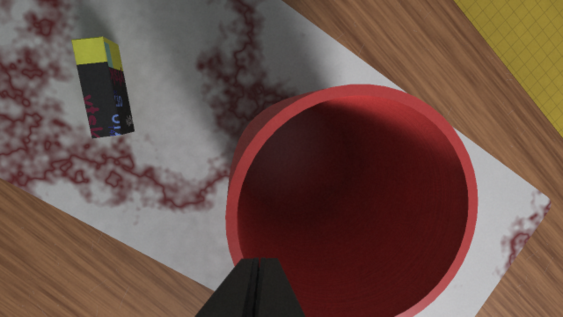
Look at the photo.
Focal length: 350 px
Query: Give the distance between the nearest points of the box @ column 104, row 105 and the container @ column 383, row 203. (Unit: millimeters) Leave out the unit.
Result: 85
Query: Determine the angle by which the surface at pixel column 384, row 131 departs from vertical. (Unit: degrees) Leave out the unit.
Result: 1
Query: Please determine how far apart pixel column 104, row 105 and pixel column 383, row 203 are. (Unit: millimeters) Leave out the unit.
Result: 213
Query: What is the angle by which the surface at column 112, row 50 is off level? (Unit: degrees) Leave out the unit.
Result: 90
